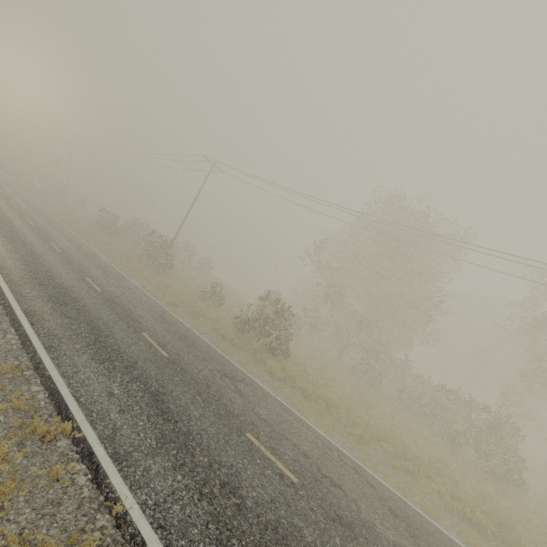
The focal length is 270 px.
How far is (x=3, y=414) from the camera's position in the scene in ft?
17.1

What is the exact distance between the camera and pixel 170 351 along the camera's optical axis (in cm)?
1045

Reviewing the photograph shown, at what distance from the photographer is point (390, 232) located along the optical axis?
882 inches

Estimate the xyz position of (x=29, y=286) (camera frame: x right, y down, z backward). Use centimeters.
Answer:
(-916, 50, -1027)

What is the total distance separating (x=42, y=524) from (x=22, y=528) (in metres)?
0.22

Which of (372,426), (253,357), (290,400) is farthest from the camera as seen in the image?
(253,357)

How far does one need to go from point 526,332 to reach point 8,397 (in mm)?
23885

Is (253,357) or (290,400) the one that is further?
(253,357)

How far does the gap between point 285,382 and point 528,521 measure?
11005 mm

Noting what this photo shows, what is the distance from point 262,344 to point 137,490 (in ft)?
41.1

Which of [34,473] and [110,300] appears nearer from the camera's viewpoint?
[34,473]

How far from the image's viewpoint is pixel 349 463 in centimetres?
898

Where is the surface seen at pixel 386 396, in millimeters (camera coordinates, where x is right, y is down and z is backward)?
(8534, 9242, -20609)

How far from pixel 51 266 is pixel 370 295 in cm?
2321

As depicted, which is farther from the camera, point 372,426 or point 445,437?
point 445,437

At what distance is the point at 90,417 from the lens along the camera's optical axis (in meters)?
5.87

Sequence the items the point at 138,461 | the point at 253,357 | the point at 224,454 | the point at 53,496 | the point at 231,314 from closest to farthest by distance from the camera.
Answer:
1. the point at 53,496
2. the point at 138,461
3. the point at 224,454
4. the point at 253,357
5. the point at 231,314

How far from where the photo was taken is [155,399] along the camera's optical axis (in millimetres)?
7332

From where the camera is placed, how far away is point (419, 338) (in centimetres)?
2478

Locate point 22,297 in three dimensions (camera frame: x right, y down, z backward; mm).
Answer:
(-8541, 829, -9312)

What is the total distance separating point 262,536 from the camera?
16.5ft

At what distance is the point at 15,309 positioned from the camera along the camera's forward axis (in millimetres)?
8477
